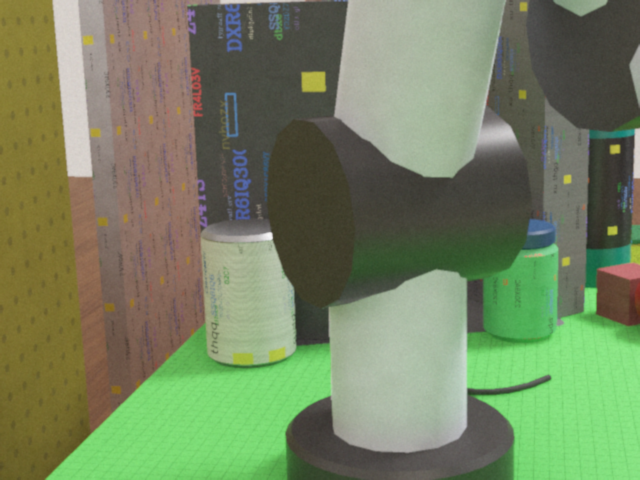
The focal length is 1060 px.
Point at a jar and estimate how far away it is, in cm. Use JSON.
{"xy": [525, 291], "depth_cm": 87.8}
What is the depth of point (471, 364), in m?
0.848
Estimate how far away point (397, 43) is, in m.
0.533
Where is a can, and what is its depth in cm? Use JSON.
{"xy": [246, 296], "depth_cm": 83.7}
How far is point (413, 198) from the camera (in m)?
0.560
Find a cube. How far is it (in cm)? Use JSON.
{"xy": [618, 293], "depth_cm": 93.5}
